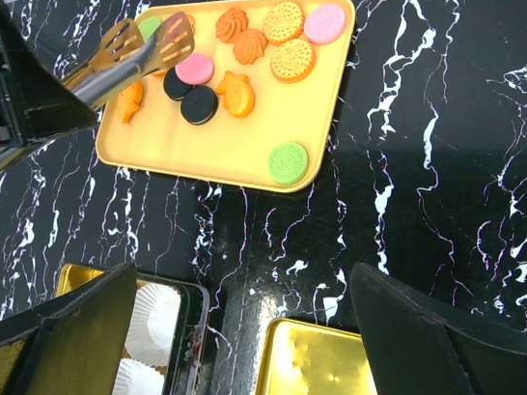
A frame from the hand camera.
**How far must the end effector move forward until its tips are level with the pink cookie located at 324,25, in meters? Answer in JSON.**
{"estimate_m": 0.33}

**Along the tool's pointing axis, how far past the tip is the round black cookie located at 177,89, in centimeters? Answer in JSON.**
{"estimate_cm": 34}

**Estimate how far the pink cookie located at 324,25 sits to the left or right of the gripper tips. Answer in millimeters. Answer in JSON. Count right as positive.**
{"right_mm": 86}

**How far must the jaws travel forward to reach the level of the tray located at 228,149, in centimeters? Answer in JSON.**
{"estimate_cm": 26}

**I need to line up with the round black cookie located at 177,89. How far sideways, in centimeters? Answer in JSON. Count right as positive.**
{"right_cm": -8}

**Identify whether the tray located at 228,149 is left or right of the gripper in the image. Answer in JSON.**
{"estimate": "left"}

